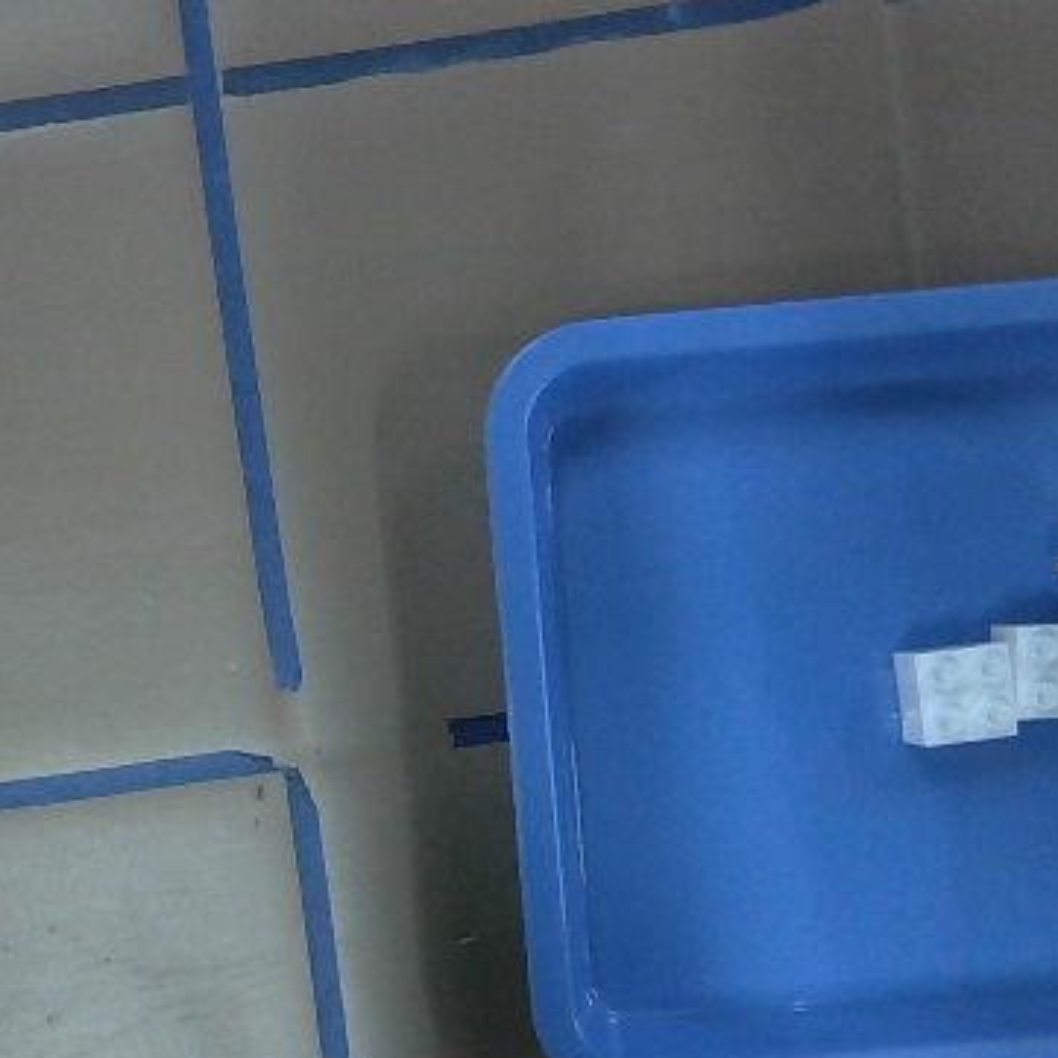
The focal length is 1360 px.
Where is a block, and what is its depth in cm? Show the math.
Location: (953, 687)
Opposite edges: (901, 700), (1011, 689)
Size in the image = √((1011 − 901)² + (700 − 689)²) = 111 px
Physical size ≈ 3.6 cm
Distance = focal length × physical size / size in the image = 1360 × 3.6 / 111 = 44.1 cm
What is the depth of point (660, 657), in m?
0.484
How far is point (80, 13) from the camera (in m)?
0.483
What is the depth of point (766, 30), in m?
0.477
